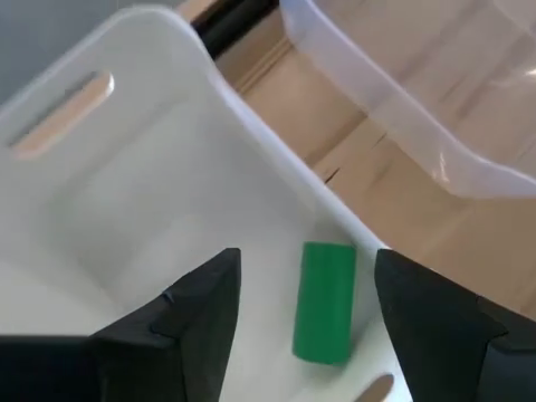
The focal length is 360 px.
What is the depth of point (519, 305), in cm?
21.7
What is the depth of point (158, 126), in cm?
22.2
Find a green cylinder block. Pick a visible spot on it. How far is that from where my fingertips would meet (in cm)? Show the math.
Where the fingertips would meet: at (315, 267), depth ≈ 11.0 cm
Green cylinder block: at (324, 302), depth ≈ 19.6 cm
Ahead = object depth - fingertip depth = 19.6 - 11.0 = 8.6 cm
Right of the fingertips ≈ 1.3 cm
Down from the fingertips ≈ 3.4 cm
Distance = √(ahead² + right² + down²) = √(8.6² + 1.3² + 3.4²) = 9.3 cm
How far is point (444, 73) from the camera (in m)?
0.233
